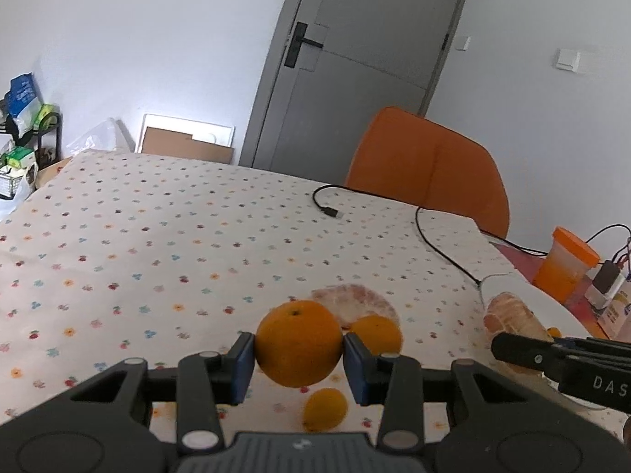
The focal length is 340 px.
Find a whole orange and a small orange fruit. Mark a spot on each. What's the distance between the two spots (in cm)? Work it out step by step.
Whole orange: at (298, 345), depth ≈ 13.5 cm
Small orange fruit: at (326, 409), depth ≈ 17.8 cm
Offset across the image ≈ 5.1 cm
Depth offset = 17.8 - 13.5 = 4.3 cm
Total distance = sqrt(offset across the image^2 + depth offset^2) = sqrt(5.1^2 + 4.3^2) = 6.7 cm
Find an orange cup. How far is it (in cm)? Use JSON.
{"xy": [571, 258], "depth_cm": 42.7}
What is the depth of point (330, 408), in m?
0.179
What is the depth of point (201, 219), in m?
0.342
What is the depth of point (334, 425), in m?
0.179
